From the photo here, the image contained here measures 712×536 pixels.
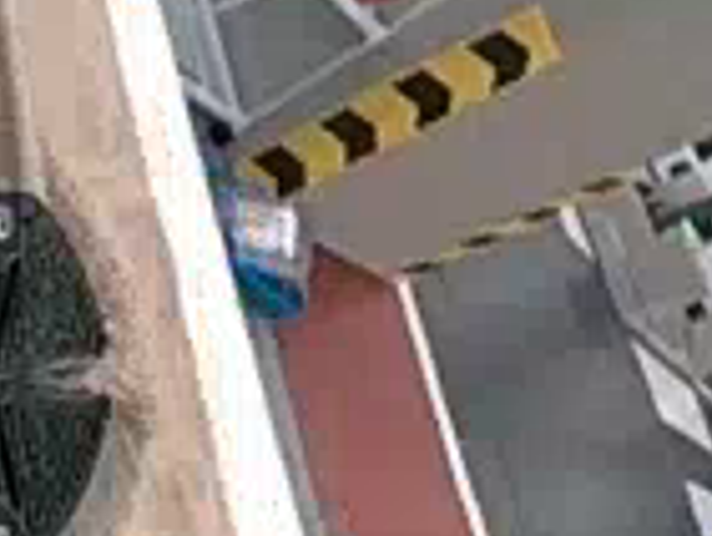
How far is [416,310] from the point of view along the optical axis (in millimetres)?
3448

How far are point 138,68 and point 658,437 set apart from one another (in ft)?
19.84

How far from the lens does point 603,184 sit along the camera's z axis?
3.06 metres

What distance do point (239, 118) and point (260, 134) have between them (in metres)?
0.06

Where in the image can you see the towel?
[123, 250]

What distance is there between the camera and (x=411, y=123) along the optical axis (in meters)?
2.46

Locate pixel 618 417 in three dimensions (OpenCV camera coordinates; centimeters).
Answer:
(136.5, 77.1, 552.7)

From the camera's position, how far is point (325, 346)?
2.74m

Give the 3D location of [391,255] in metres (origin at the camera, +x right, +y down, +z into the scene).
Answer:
(0.106, -0.030, 3.053)

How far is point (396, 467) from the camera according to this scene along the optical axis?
9.177 feet

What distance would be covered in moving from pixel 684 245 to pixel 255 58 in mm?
5069

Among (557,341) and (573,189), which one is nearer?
(573,189)

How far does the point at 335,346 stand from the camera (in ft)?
9.21

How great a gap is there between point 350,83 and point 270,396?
71.6 centimetres

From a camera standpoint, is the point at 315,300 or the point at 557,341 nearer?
the point at 315,300

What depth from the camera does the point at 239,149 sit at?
2.60 meters

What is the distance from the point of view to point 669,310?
7058 mm
